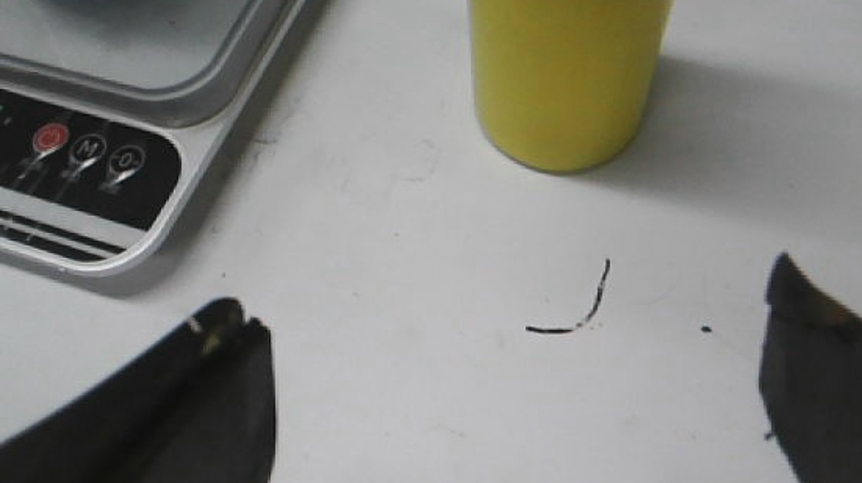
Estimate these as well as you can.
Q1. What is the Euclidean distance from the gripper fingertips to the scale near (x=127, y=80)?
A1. Roughly 195 mm

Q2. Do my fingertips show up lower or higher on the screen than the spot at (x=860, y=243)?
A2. Lower

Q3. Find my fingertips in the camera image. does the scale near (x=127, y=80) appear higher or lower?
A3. Higher

